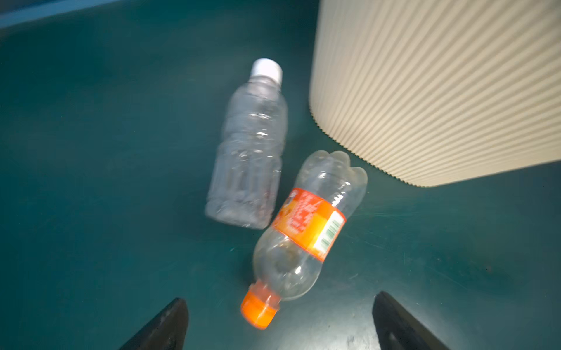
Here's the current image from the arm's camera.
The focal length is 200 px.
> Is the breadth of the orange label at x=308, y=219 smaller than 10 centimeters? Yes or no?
Yes
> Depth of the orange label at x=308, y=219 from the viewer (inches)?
Roughly 6.3 inches
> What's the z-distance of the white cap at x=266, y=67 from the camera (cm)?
Roughly 20.0 centimeters
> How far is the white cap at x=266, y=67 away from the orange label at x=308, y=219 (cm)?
Roughly 14.9 centimeters
